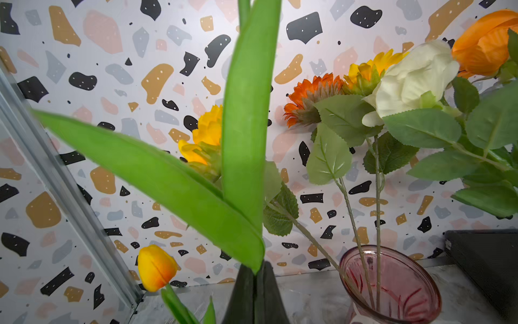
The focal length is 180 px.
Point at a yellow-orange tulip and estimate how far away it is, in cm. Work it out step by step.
Pixel: (157, 263)
Endpoints: (143, 247), (166, 284)
Apparent size = √((166 − 143)² + (284 − 247)²) = 44 px
Physical size ≈ 4.3 cm
Depth = focal length × physical size ÷ apparent size = 180 × 4.3 ÷ 44 = 17.6 cm
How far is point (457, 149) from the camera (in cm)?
16.8
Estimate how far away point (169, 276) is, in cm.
19.2
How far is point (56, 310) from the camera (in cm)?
37.6
